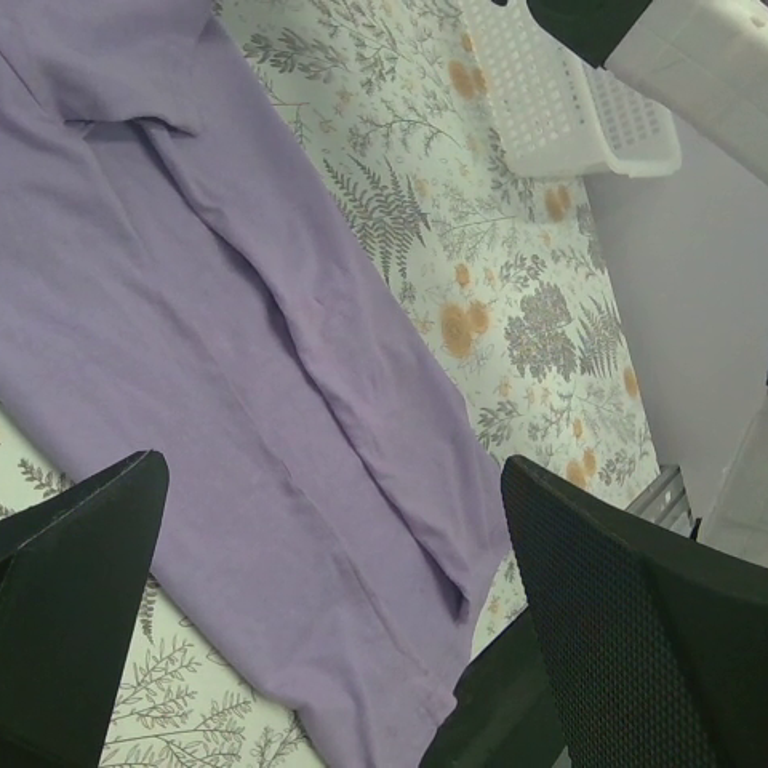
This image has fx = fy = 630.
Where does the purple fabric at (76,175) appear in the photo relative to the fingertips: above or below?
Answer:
Above.
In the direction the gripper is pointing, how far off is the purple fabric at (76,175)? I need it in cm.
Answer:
Approximately 18 cm.
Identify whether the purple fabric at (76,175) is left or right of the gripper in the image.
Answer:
Left.
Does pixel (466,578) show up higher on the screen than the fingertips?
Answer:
No.
